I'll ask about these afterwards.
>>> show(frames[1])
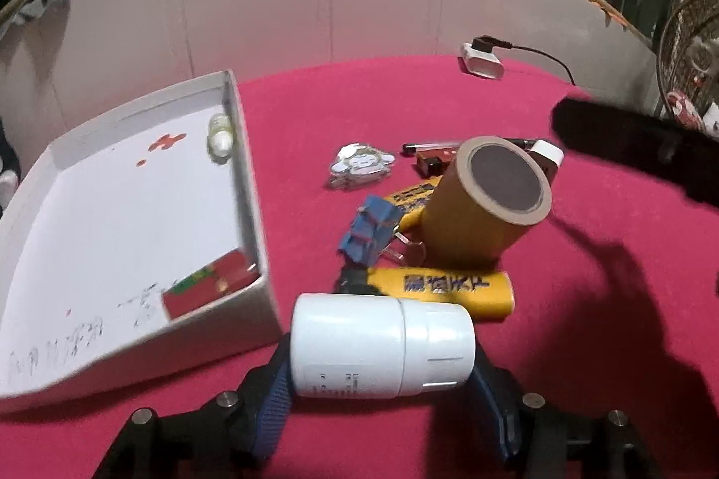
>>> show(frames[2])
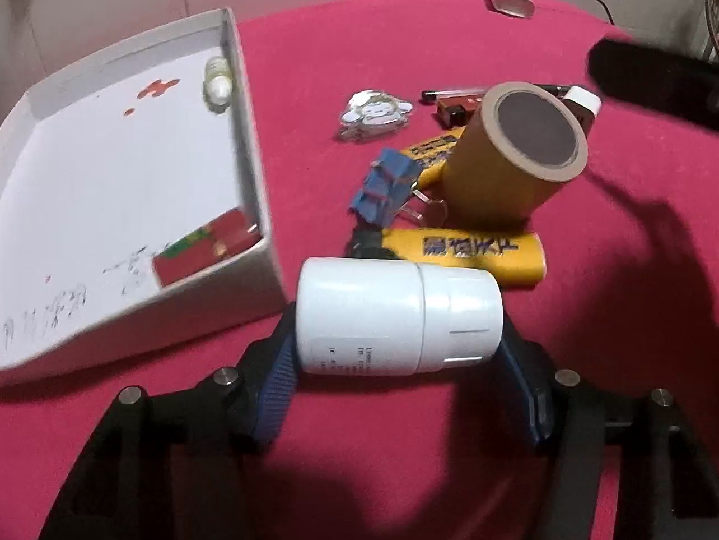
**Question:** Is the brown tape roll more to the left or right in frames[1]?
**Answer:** right

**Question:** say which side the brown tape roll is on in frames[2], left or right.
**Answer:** right

